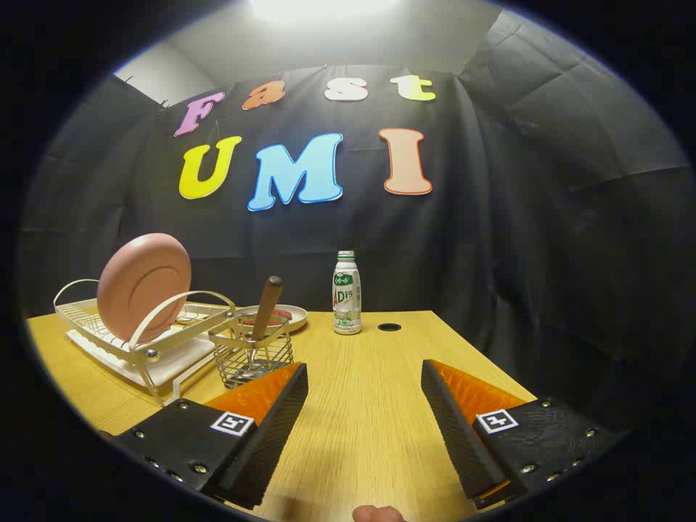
line length the spoon located at (267,309) to pixel (564,288) (cm) = 62
the bottle located at (347,292) depth (from camera) (cm) = 47
the spoon located at (267,309) depth (from camera) (cm) = 17
nearer of pixel (533,247) and pixel (381,131) = pixel (533,247)
pixel (249,115) depth (cm) = 78
pixel (564,288) observed depth (cm) = 39
farther from viewpoint pixel (504,382) vs pixel (492,356) = pixel (492,356)
distance from camera to pixel (301,358) (cm) = 35
